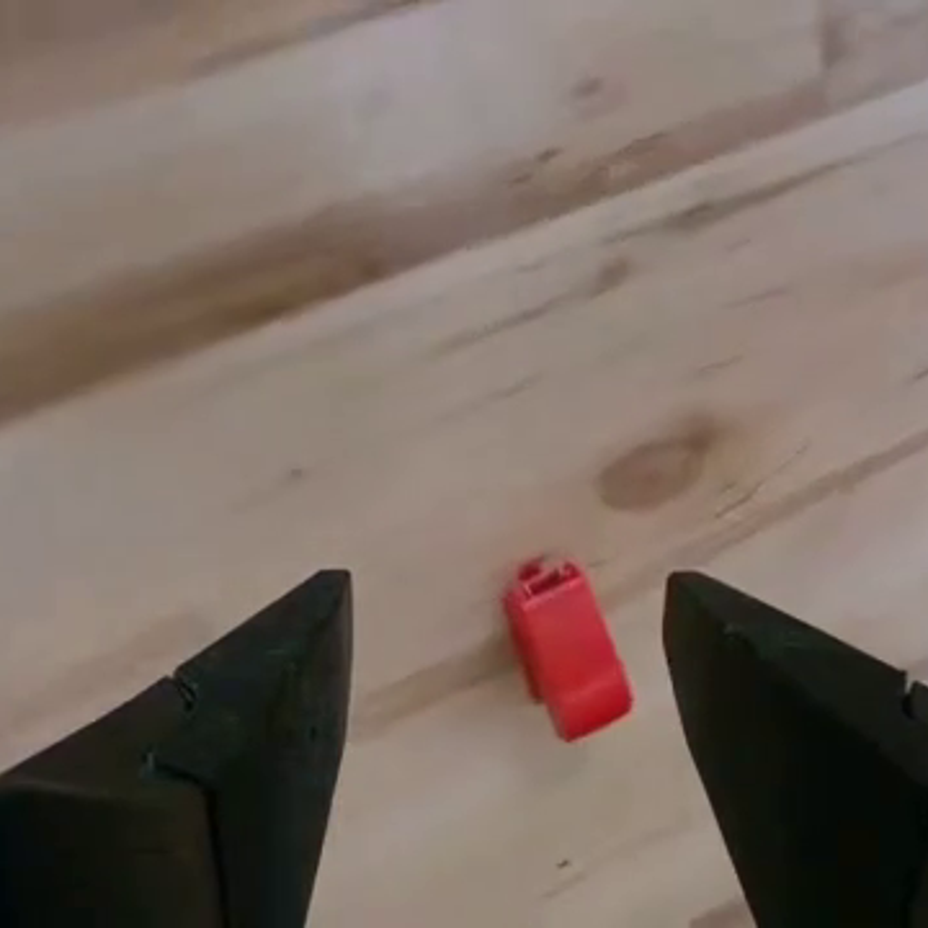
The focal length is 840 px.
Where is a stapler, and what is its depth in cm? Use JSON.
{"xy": [568, 648], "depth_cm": 18.3}
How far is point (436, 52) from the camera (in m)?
0.153
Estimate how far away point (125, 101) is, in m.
0.139
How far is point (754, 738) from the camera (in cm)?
7.9
